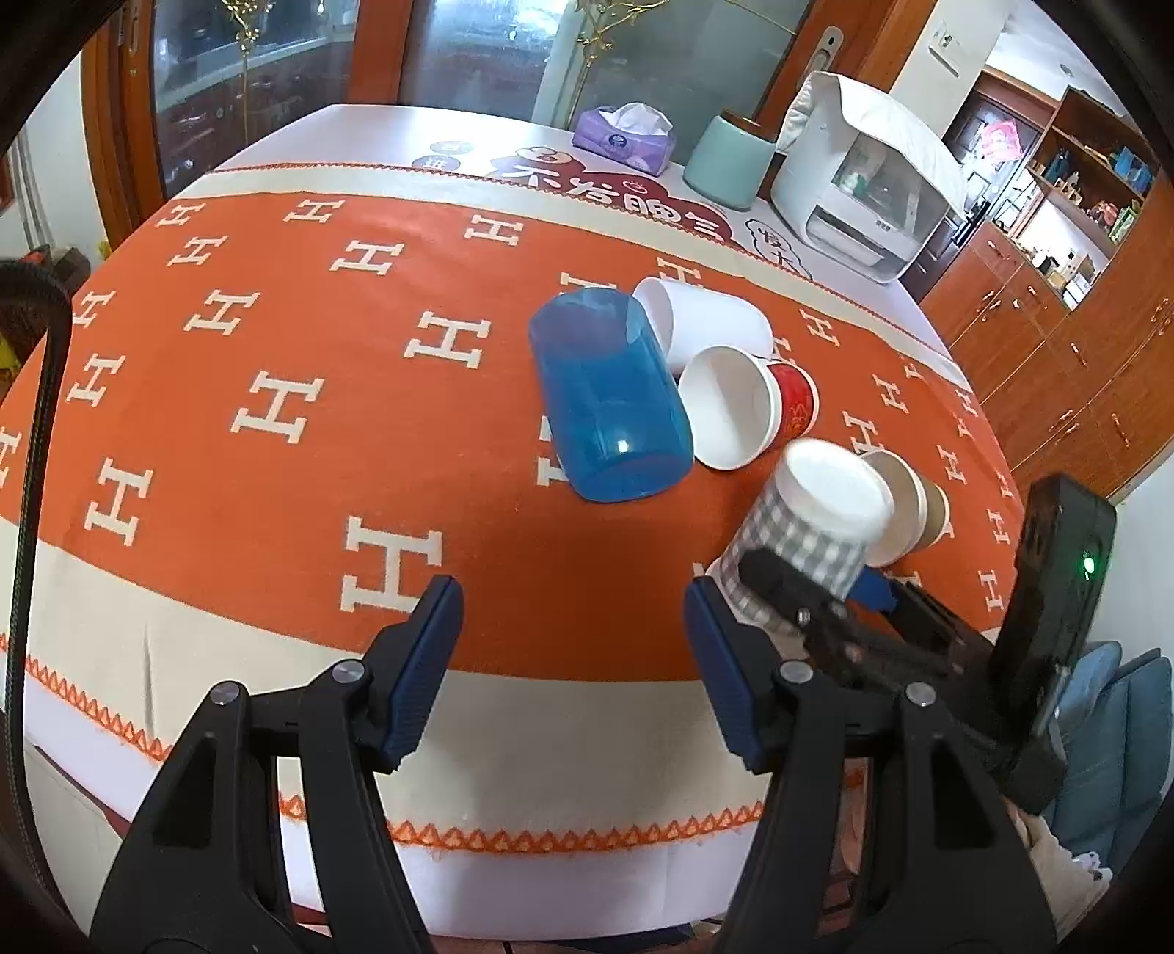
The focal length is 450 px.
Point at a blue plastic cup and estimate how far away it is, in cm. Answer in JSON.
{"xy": [610, 397], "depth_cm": 20.9}
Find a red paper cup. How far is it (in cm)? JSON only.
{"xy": [749, 412], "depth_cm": 24.2}
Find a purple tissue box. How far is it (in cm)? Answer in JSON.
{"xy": [624, 136], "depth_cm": 51.4}
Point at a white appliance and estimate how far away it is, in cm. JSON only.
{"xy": [866, 191], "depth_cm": 49.5}
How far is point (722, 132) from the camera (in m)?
0.485
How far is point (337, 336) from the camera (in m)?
0.251
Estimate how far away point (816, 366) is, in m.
0.383
